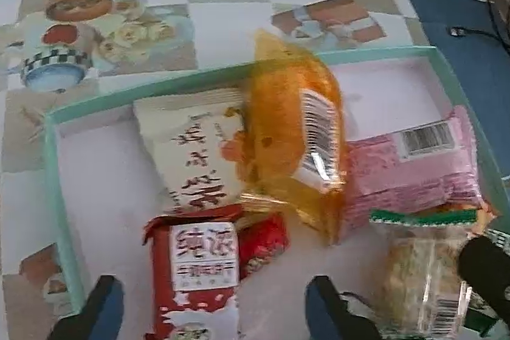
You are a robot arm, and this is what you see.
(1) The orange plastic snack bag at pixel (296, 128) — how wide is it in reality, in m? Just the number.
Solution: 0.051
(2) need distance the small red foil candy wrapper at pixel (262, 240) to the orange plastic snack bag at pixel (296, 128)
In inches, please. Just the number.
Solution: 2.4
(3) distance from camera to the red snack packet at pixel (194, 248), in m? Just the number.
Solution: 0.168
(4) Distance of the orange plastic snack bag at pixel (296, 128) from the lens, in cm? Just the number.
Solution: 17.5
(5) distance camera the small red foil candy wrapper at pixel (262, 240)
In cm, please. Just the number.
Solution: 19.3
